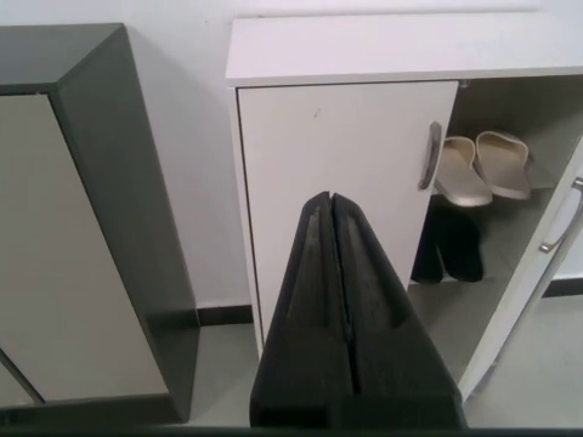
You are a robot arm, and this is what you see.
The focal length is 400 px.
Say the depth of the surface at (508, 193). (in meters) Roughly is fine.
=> 0.59
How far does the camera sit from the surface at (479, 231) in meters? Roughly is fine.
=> 0.84
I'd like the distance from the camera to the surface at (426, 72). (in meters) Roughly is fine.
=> 0.43
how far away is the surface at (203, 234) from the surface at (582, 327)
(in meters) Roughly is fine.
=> 1.03
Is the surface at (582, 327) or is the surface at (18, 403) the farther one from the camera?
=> surface at (582, 327)
